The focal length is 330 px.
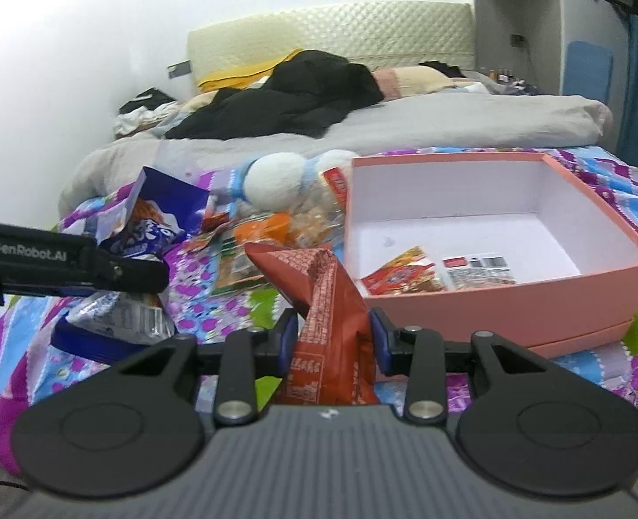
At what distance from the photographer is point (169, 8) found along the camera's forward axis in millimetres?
1486

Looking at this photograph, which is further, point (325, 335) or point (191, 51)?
point (191, 51)

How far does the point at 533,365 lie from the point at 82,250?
0.163 meters

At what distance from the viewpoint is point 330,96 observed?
934 millimetres

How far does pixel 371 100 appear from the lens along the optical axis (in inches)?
37.31

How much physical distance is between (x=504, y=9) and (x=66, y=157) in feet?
8.880

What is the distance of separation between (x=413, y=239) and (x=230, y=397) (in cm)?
46.1

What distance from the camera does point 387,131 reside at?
72.7 centimetres

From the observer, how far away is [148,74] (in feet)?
5.763

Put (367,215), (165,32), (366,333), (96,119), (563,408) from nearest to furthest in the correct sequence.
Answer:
(563,408) → (366,333) → (367,215) → (96,119) → (165,32)

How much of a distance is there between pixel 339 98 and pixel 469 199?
62.7 centimetres

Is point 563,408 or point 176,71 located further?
point 176,71

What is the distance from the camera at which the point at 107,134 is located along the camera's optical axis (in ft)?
4.952

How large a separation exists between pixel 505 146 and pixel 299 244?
0.600 meters

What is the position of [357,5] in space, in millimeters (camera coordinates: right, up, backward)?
(217, 1491, -1496)

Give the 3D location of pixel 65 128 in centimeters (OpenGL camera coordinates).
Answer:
(-125.8, 61.0, -114.7)

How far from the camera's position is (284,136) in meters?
0.818

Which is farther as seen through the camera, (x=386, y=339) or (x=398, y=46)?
(x=398, y=46)

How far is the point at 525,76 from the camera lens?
1639 millimetres

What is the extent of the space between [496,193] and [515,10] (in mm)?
2029

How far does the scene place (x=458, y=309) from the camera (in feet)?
0.791

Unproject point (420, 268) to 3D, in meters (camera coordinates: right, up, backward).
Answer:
(0.134, -0.013, -0.420)

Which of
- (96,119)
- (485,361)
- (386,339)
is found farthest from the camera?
(96,119)
